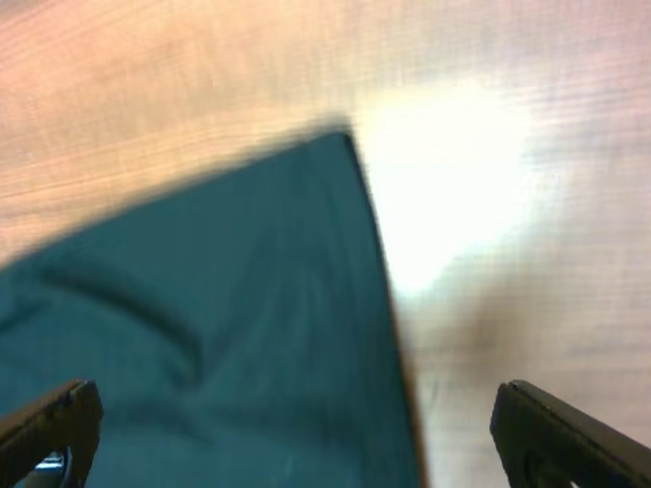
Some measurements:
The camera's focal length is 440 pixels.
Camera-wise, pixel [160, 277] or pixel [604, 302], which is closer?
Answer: pixel [604, 302]
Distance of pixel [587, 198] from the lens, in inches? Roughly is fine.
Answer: 8
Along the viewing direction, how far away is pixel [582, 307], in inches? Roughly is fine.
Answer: 8
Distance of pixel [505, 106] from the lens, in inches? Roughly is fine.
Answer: 8
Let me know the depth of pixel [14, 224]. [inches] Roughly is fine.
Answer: 12
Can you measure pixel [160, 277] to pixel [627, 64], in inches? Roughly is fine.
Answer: 10
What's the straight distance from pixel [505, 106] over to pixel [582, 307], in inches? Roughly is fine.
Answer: 4
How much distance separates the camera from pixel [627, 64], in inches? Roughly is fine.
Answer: 8
